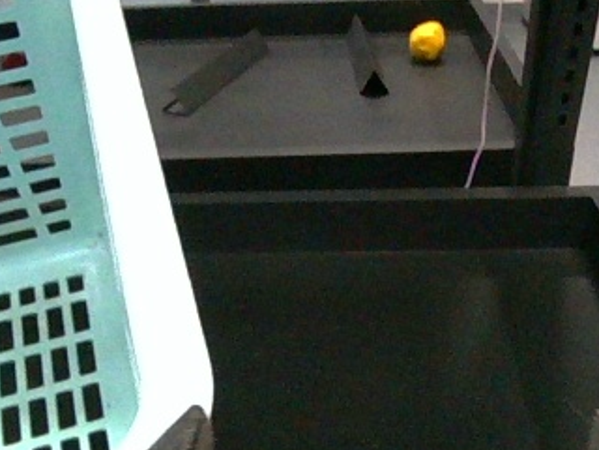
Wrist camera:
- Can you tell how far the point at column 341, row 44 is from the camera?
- 155.2 cm
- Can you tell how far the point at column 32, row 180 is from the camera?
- 40.9 cm
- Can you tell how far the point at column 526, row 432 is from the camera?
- 62.4 cm
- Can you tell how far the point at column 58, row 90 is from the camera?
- 37.8 cm
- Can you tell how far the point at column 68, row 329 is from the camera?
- 41.8 cm
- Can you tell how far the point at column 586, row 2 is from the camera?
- 77.2 cm
